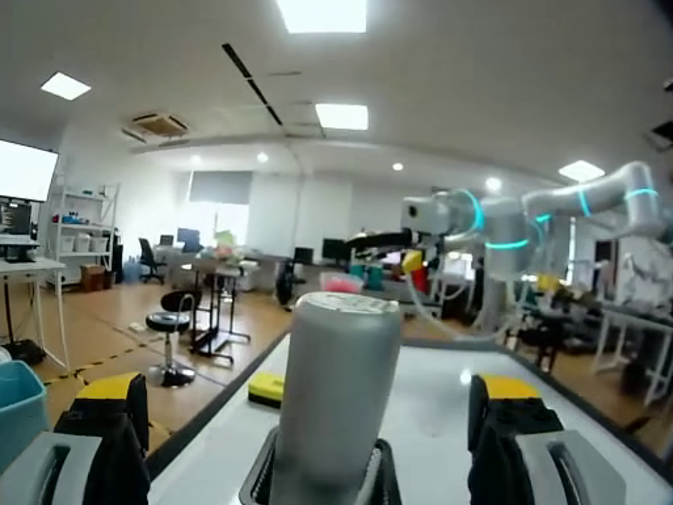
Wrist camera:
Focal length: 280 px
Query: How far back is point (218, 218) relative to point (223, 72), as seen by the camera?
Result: approx. 3.07 meters
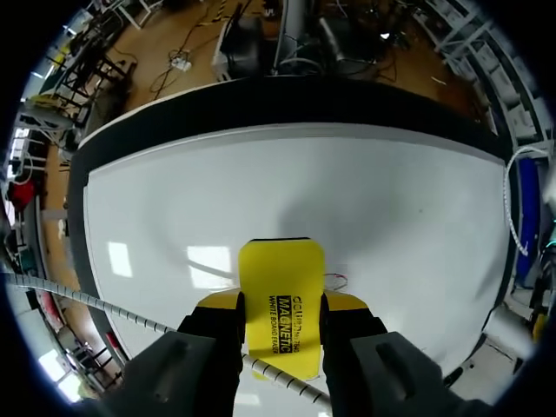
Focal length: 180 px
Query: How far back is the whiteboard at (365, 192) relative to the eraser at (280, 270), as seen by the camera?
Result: approx. 0.07 meters
